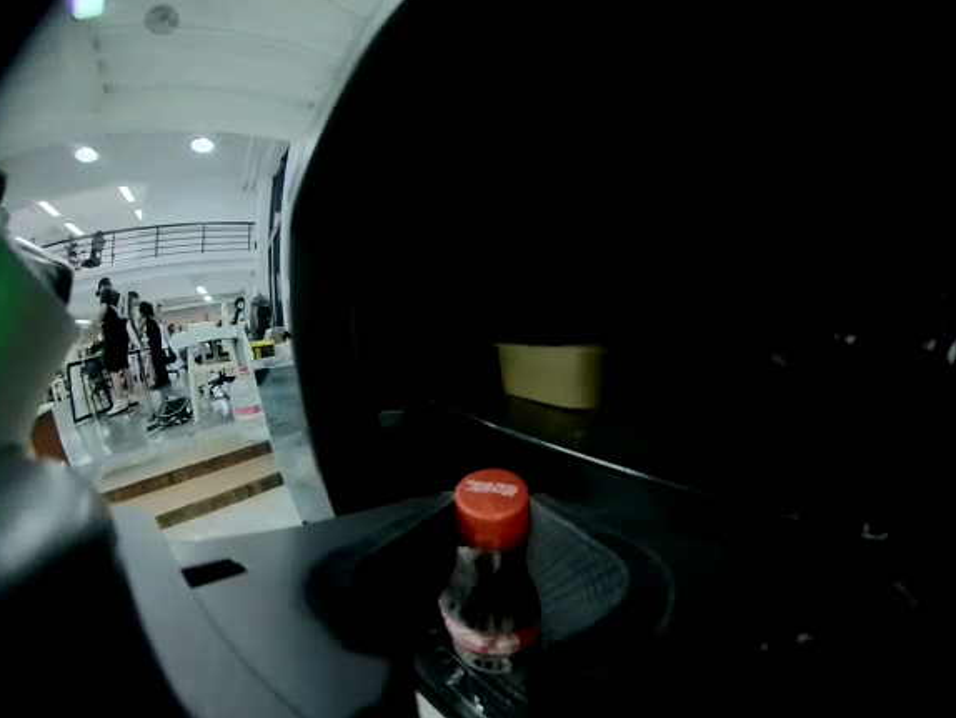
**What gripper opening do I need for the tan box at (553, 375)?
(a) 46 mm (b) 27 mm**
(a)

